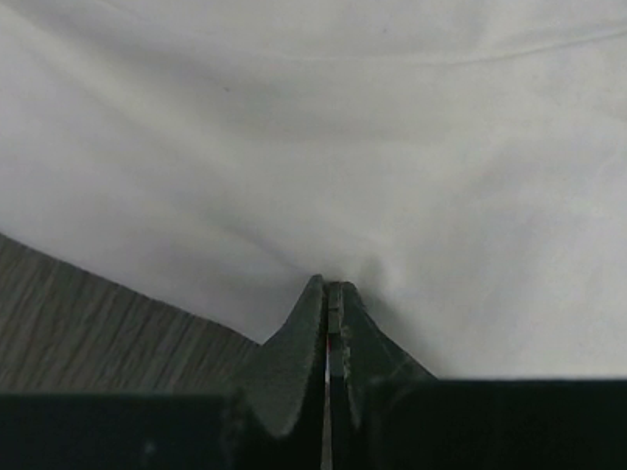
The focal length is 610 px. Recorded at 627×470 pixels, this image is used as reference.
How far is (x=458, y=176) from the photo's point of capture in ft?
0.451

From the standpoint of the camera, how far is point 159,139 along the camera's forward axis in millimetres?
152

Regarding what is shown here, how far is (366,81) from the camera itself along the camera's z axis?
0.137m

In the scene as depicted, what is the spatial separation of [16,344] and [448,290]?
11.8 centimetres

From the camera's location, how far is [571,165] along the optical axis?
13.1 cm

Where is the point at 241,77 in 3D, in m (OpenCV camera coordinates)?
(-0.017, -0.037, 0.143)

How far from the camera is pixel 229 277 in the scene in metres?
0.155

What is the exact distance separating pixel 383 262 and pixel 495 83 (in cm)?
4.8

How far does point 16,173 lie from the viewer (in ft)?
0.522

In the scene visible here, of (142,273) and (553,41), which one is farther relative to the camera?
(142,273)

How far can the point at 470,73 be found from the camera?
5.22 inches

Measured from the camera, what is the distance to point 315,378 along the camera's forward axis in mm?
88

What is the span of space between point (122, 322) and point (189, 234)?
33 mm

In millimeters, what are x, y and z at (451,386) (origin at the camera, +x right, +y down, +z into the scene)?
(8, 9, 35)

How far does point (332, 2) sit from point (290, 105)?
0.082 ft

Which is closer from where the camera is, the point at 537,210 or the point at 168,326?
the point at 537,210

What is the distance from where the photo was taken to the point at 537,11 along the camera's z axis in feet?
0.416

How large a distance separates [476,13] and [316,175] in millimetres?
51

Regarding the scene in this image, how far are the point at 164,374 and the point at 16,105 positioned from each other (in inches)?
3.11

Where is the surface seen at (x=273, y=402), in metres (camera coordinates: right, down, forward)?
(-0.005, 0.021, 0.078)

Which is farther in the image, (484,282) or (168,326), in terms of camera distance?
(168,326)
